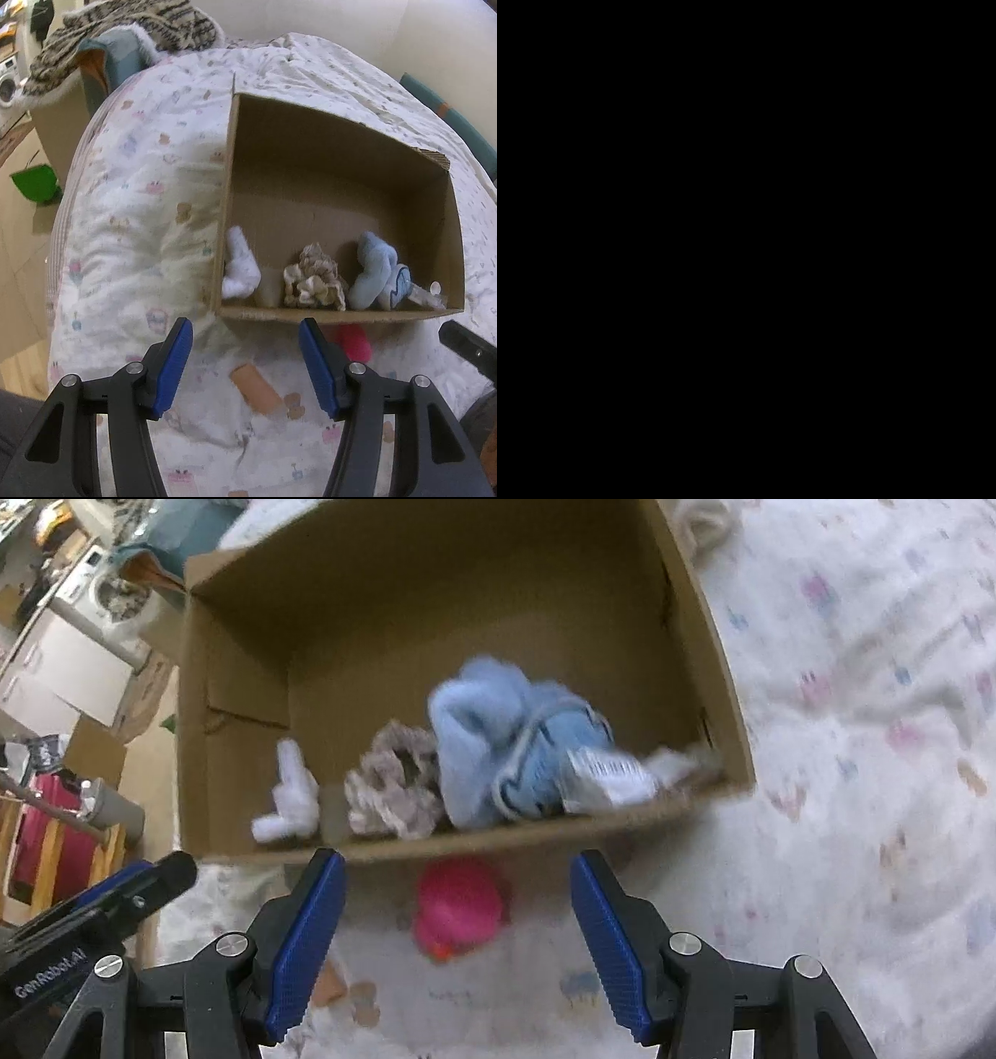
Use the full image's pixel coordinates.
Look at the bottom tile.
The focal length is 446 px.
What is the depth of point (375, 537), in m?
0.241
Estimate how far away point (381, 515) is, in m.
0.222
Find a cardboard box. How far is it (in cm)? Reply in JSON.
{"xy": [682, 592], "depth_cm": 14.9}
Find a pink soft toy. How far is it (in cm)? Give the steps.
Position in the image: (459, 908)
Edge pixels: (416, 909), (508, 909)
Span in the image = 508 - 416 = 92 px
Actual span ≈ 4.5 cm
Depth = focal length * actual span / span in the image = 446 * 4.5 / 92 = 21.8 cm
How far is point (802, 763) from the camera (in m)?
0.180
